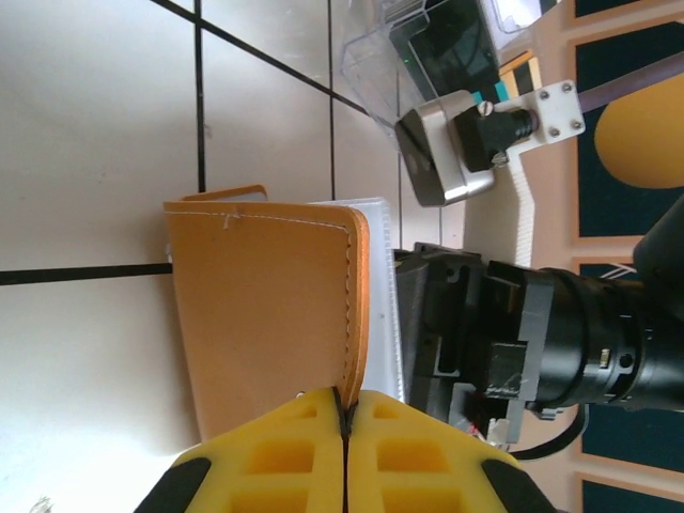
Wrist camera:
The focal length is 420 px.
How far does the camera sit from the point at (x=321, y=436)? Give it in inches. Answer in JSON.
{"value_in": 2.8}
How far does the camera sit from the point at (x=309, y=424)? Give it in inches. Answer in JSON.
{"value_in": 3.0}
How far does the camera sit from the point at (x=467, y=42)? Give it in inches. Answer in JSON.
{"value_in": 10.1}
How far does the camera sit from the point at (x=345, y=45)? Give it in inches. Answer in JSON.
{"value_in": 10.3}
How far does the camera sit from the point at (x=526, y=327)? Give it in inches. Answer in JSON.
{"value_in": 5.3}
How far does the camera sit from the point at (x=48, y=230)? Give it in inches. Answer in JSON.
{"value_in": 4.9}
